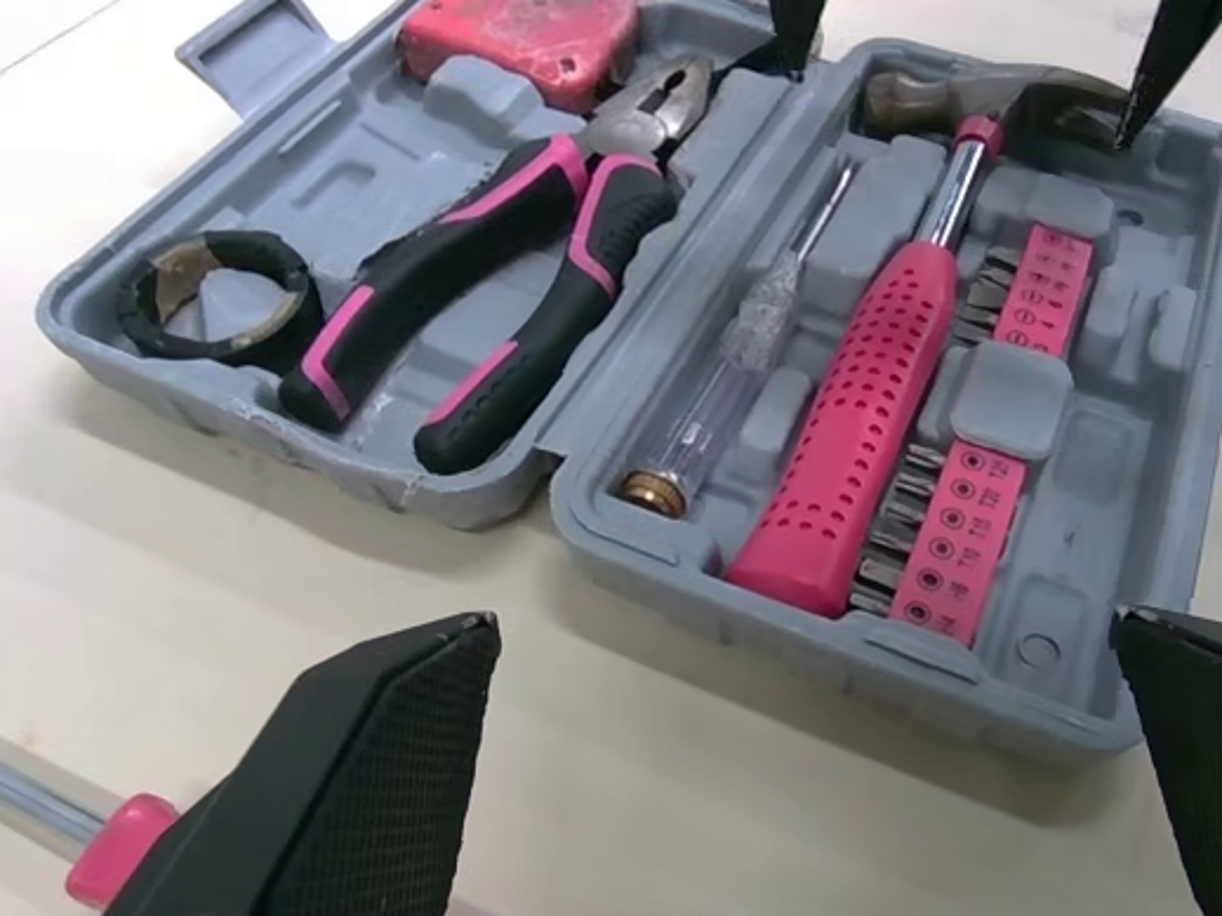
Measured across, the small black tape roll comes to 4.3 centimetres.
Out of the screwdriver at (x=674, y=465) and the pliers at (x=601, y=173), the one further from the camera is the pliers.
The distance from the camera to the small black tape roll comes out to 21.3 centimetres.
